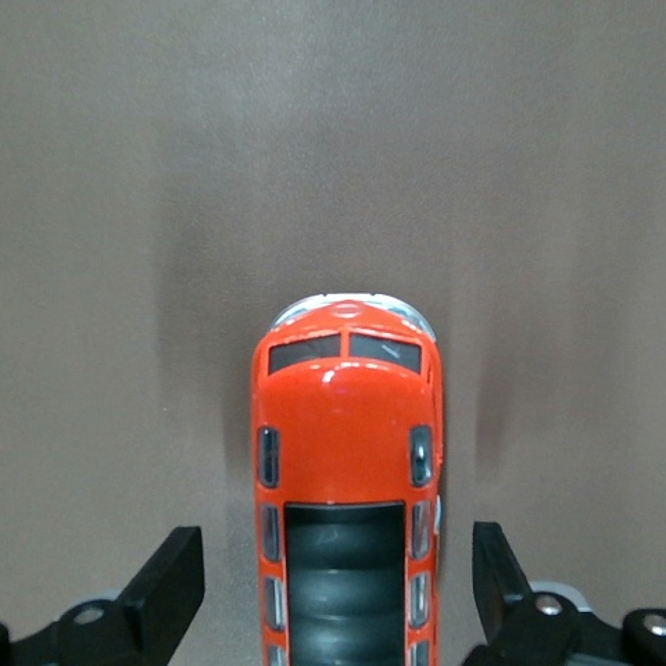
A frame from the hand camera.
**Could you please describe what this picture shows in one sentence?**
An orange-red toy bus with a dark open section in its roof sits on a plain greyish surface, with two black gripper fingers on either side of it.

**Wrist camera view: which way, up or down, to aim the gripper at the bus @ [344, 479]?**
Shift up, then it points at the bus @ [344, 479].

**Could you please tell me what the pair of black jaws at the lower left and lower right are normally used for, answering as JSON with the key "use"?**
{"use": "gripping and holding objects"}

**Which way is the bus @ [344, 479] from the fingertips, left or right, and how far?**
4 mm right.

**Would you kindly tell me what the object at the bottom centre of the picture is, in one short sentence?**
It is a toy bus.

